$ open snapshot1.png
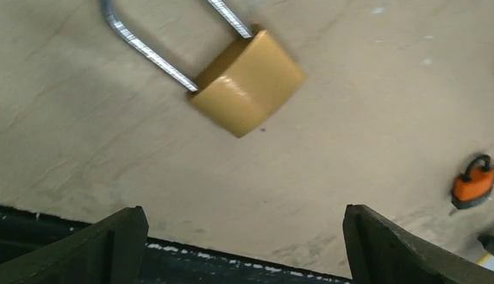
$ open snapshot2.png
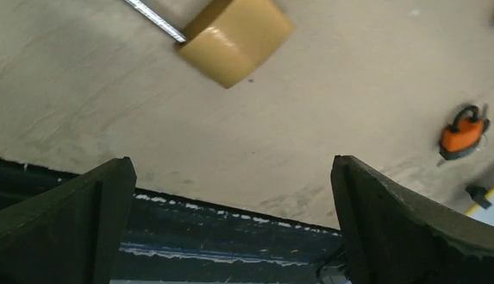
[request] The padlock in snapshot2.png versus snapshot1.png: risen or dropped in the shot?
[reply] Risen.
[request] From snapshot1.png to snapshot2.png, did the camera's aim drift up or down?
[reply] Down.
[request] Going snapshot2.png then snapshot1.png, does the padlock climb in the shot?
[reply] No.
